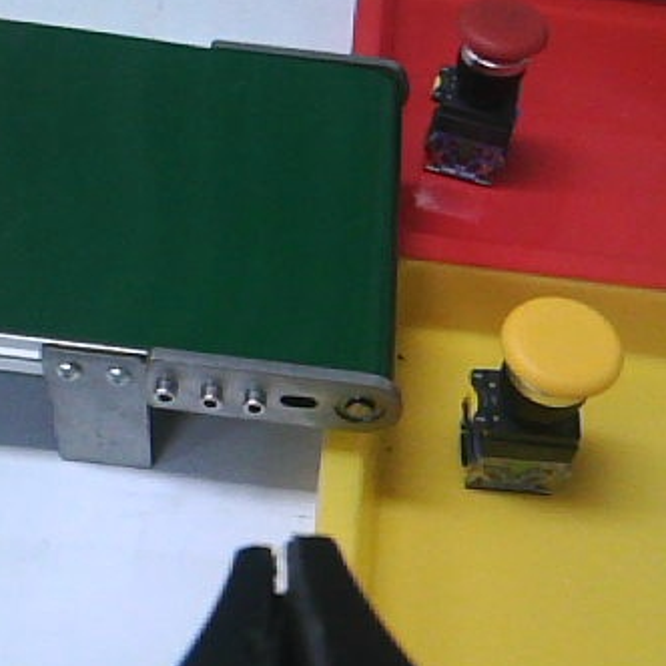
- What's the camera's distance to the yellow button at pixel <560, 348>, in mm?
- Estimated at 309 millimetres.
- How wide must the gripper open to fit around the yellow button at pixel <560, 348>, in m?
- Somewhere near 0.036 metres.
